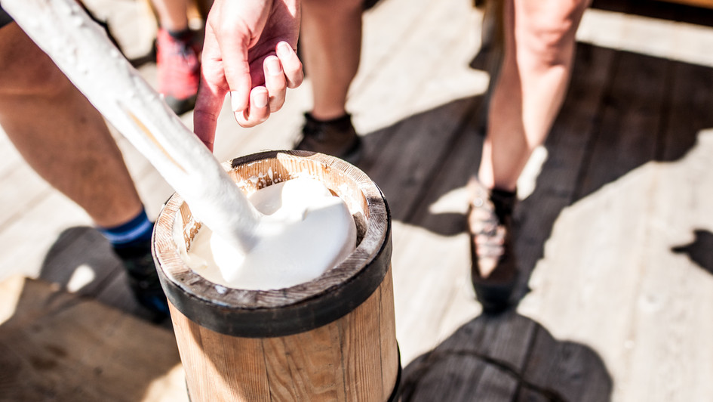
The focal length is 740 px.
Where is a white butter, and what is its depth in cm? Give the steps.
Position in the image: (281, 239)
Edge pixels: (196, 272), (348, 213)
Span in pixels = sqrt((348 - 196)^2 + (272 - 213)^2) = 163 px
Actual span: about 17.6 cm
Distance = focal length * actual span / span in pixels = 740 * 17.6 / 163 = 79.9 cm
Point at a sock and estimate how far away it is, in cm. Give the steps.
Position in the image: (130, 232)
Edge pixels: (106, 239), (152, 225)
Span in pixels = sqrt((152 - 106)^2 + (239 - 225)^2) = 48 px
Actual span: about 7.9 cm
Distance = focal length * actual span / span in pixels = 740 * 7.9 / 48 = 121.8 cm
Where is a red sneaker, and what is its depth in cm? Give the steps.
Position in the image: (177, 70)
Edge pixels: (164, 29), (183, 112)
Span in pixels = sqrt((183 - 164)^2 + (112 - 29)^2) = 85 px
Actual span: about 19.7 cm
Distance = focal length * actual span / span in pixels = 740 * 19.7 / 85 = 171.5 cm
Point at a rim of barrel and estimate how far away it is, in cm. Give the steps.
Position in the image: (276, 302)
Edge pixels: (167, 295), (389, 245)
Span in pixels = sqrt((389 - 167)^2 + (295 - 245)^2) = 228 px
Actual span: about 22.6 cm
Distance = focal length * actual span / span in pixels = 740 * 22.6 / 228 = 73.4 cm
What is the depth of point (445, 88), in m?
1.722
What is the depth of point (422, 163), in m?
1.515
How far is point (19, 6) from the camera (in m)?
0.649
